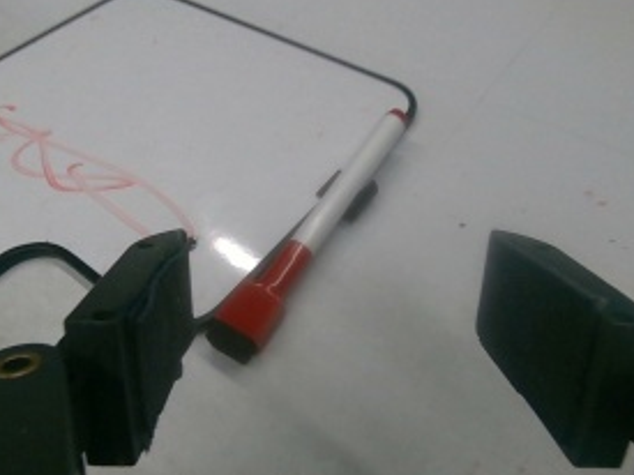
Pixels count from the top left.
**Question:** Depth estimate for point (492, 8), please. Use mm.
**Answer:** 292

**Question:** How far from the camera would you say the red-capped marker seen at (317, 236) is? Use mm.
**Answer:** 185

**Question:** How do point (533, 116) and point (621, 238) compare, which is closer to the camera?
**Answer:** point (621, 238)

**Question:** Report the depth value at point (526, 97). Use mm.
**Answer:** 243

